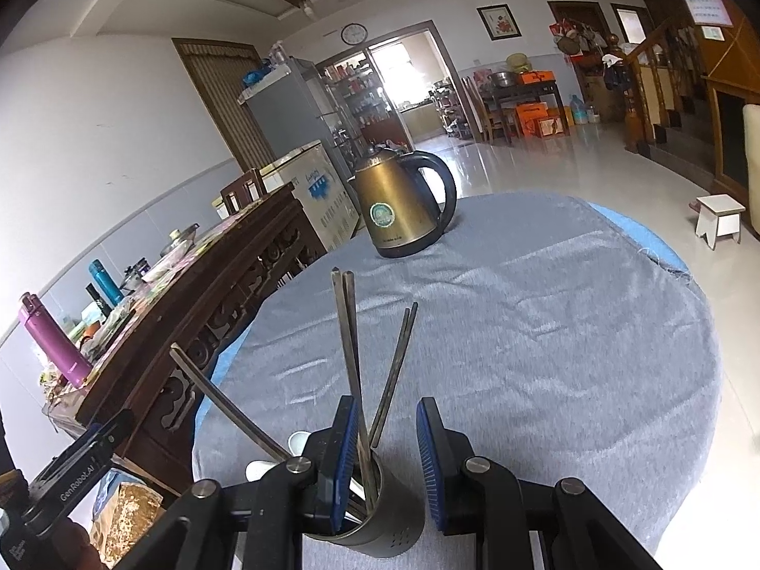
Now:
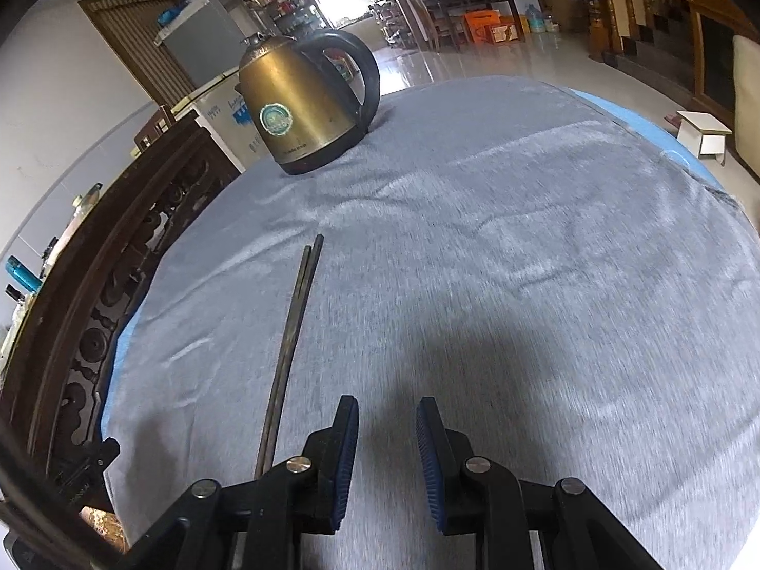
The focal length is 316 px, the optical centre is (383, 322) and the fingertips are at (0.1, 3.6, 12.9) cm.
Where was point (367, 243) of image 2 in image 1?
[448, 310]
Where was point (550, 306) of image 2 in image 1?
[552, 345]
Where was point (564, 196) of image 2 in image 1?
[569, 285]
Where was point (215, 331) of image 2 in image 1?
[331, 356]
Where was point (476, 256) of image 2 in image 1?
[513, 320]
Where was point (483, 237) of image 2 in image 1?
[518, 309]
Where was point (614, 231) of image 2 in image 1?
[595, 305]
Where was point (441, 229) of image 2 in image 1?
[494, 304]
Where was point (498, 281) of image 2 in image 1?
[525, 332]
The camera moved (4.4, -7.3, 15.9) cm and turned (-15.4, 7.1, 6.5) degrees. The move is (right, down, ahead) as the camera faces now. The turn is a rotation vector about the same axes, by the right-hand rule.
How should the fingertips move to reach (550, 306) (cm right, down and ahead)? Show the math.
Match in image 1: (552, 345)
Lens distortion: large, but it has little effect on this depth
Without the rotation = (552, 345) rotated by (15.4, -7.1, -6.5) degrees = (504, 244)
Disparity in y = 244 - 306 = -62 px
Pixels from centre = 244 - 322 = -78 px
Depth = (focal length * move down - pixels from centre * move ahead) / disparity = (316 * (-7.3) - (-78) * 15.9) / (-62) = (-2306.8 - (-1240.2)) / (-62) = -1066.6 / (-62) = 17.2 cm
Right of the camera: about 10.0 cm
Down from the camera: about -1.0 cm
From the fingertips = (right, down, depth) - fingertips = (10.0, -1.0, 17.2) - (0.1, 3.6, 12.9) = (9.9, -4.6, 4.3) cm
Would the fingertips close on that exact spot? no
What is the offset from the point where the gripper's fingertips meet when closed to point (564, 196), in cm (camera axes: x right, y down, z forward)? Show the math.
Match in image 1: (569, 285)
Lens distortion: too large to triangulate
Depth: about 22.0 cm
Right of the camera: about 15.3 cm
Down from the camera: about -10.7 cm
From the fingertips = (right, down, depth) - fingertips = (15.3, -10.7, 22.0) - (0.1, 3.6, 12.9) = (15.2, -14.3, 9.1) cm
Would the fingertips close on that exact spot? no
